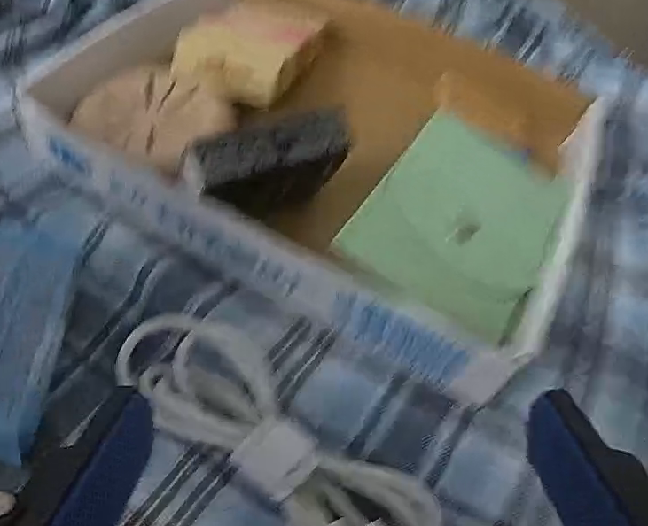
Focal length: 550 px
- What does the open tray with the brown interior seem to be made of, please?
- It seems to be cardboard.
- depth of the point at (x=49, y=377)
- ~17.1 cm.
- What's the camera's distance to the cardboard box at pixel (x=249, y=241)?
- ~18.7 cm.
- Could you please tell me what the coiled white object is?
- It looks like a bundled cable or cord.
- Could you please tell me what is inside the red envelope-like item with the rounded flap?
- Sorry, that item is light green, and its contents aren't visible.
